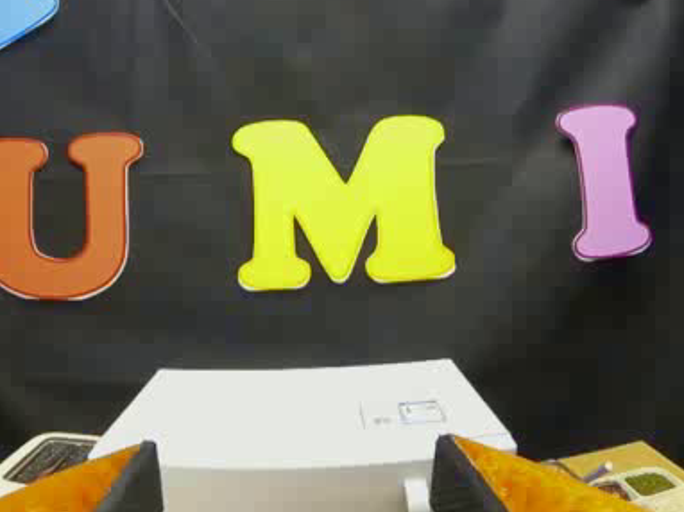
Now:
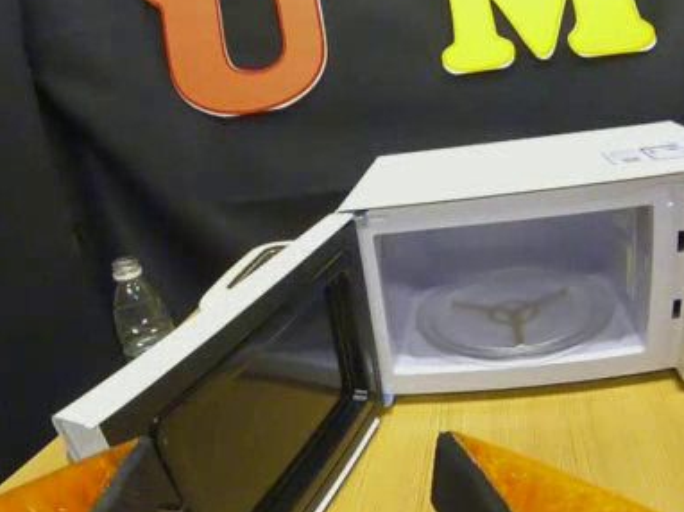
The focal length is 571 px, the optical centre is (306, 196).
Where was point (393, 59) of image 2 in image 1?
[190, 267]
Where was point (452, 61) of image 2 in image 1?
[247, 278]
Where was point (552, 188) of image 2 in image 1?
[286, 460]
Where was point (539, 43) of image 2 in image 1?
[336, 267]
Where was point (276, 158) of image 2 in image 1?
[73, 344]
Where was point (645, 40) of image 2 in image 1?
[443, 267]
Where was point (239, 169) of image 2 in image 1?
[36, 349]
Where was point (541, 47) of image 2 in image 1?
[337, 270]
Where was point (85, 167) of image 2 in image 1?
out of view
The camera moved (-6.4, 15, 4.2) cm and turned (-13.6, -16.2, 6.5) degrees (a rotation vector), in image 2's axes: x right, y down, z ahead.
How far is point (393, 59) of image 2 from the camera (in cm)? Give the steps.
Same point in image 1: (190, 267)
Lens distortion: too large to triangulate
Estimated depth ~ 84.2 cm
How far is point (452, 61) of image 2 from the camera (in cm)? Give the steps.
Same point in image 1: (247, 278)
Lens distortion: too large to triangulate
Estimated depth ~ 83.0 cm
